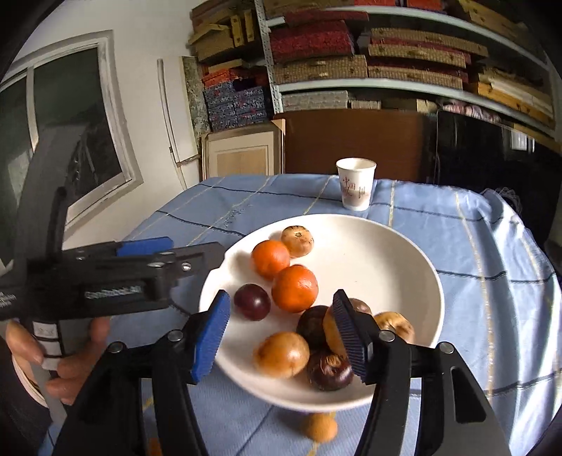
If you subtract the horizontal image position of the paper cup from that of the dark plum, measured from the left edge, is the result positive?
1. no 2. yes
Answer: 1
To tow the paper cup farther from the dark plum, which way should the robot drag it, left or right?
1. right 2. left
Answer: 1
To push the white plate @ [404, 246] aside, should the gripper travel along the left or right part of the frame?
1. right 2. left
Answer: 1
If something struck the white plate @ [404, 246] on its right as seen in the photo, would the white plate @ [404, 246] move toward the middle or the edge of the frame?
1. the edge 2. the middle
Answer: 2
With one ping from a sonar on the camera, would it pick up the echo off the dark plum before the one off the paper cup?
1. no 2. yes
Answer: 2
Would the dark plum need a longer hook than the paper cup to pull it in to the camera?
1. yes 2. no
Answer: 2
